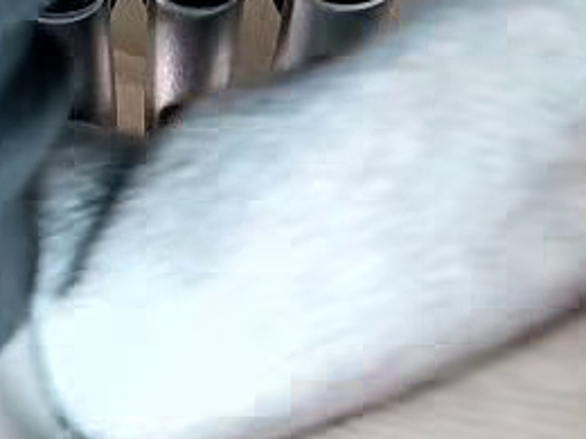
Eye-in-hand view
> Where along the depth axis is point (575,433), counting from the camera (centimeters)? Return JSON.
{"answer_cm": 9.2}
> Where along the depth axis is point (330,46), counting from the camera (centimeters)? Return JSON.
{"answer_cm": 9.4}
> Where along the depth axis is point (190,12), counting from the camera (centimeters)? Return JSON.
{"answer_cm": 9.8}
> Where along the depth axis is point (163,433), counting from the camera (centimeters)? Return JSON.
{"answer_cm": 8.0}
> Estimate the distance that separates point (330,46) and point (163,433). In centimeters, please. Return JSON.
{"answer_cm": 5.4}
